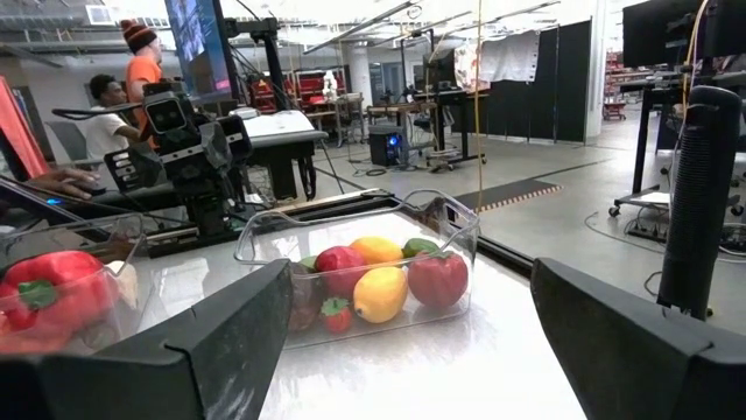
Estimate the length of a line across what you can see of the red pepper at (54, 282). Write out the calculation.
True span ≈ 8.0 cm
Opposite edges: (46, 254), (69, 334)
Span in the image = √((69 − 46)² + (334 − 254)²) = 83 px
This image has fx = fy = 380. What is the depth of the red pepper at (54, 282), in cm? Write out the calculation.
Distance from the camera = focal length × true span ÷ span in the image = 380 × 8.0 ÷ 83 = 36.6 cm
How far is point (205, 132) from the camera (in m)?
0.523
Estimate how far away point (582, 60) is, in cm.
477.8
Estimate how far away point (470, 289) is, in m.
0.419
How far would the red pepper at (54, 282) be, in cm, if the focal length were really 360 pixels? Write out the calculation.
Distance from the camera = focal length × true span ÷ span in the image = 360 × 8.0 ÷ 83 = 34.7 cm
